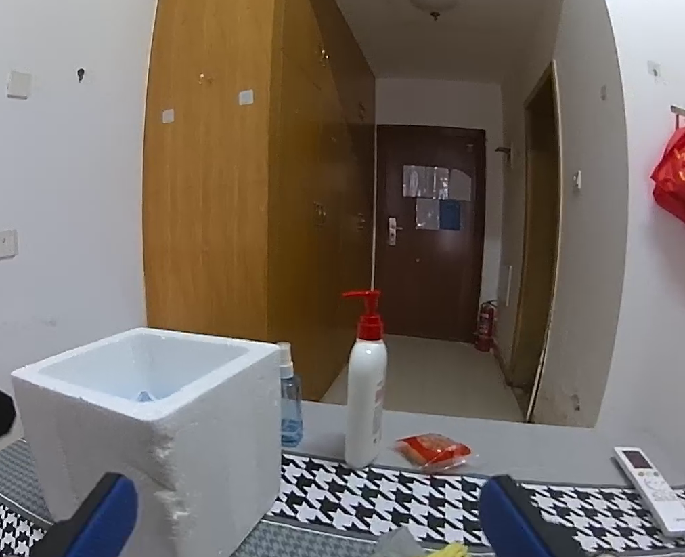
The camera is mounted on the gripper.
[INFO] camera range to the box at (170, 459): 0.213 m.
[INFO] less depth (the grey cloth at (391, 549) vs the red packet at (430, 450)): The grey cloth.
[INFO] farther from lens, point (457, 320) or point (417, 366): Point (457, 320).
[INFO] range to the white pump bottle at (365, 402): 0.426 m.
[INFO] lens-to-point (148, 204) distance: 1.615 m.
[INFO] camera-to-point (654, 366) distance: 1.125 m.
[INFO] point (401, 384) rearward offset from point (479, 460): 2.273 m.
